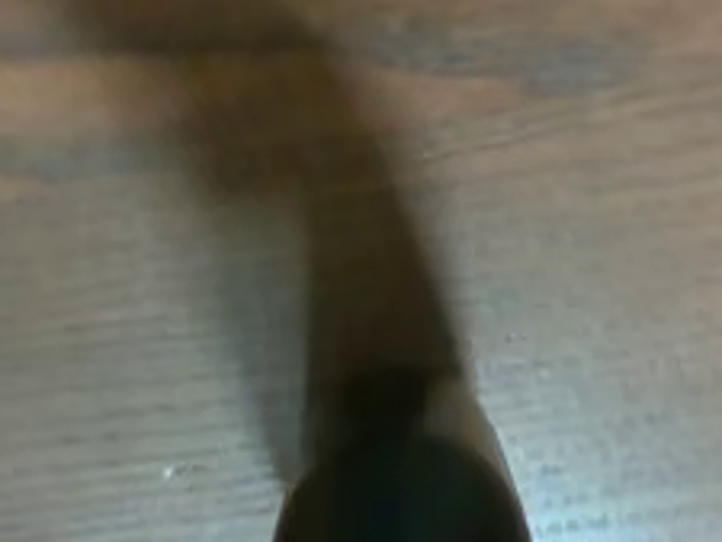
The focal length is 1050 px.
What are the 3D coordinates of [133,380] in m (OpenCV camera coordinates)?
(-0.041, 0.020, 0.186)

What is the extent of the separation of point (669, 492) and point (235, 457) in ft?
0.271

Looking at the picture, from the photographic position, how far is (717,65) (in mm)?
183

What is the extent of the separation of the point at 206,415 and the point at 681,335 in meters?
0.088

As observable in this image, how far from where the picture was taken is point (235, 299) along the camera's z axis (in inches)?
7.29

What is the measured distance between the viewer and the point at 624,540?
0.646ft

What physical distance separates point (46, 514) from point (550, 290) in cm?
10.1

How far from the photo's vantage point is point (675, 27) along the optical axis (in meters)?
0.182

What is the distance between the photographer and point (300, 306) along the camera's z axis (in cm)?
18.6

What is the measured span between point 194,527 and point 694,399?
9.7 centimetres

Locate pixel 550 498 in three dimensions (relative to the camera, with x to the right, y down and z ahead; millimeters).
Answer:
(36, 43, 195)

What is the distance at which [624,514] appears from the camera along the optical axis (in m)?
0.196

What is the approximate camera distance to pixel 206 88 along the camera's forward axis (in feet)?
0.587

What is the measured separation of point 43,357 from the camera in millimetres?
185

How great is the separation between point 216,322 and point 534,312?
0.057 m

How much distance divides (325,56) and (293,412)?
6.3 cm

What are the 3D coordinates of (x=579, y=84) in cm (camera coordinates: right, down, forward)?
(3.8, -3.2, 18.2)

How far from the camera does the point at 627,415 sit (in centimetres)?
19.3
